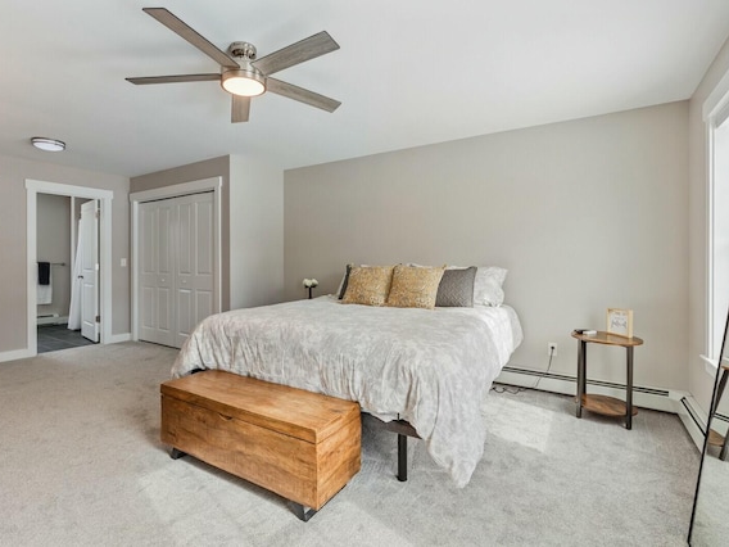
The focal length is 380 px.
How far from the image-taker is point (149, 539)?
4.79ft

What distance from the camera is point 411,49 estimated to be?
213 cm

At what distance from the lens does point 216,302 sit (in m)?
4.26

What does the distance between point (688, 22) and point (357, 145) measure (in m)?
2.58

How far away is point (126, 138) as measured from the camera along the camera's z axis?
3.48 m

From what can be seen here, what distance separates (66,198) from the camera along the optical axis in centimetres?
634

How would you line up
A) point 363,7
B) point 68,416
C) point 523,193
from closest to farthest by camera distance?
point 363,7
point 68,416
point 523,193

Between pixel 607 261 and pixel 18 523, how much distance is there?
154 inches

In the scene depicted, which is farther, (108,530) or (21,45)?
(21,45)

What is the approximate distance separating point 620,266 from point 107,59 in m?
3.83

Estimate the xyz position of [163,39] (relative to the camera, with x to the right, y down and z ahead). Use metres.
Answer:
(-1.07, -1.24, 1.96)

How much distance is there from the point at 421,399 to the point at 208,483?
116cm

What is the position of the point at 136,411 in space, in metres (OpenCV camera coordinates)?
(-1.68, 1.02, 2.71)

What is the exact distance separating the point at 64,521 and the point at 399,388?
1.54 meters

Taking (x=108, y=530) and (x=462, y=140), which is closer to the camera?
(x=108, y=530)

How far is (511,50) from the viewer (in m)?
2.16

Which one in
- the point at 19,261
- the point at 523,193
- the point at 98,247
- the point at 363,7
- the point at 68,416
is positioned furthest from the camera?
the point at 98,247

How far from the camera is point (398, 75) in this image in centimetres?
242

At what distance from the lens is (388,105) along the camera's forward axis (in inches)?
114

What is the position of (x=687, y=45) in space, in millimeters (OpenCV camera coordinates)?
(1782, -1260, 2153)

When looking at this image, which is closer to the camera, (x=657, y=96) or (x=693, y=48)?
(x=693, y=48)

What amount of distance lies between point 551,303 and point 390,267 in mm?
1411

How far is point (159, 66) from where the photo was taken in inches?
88.1
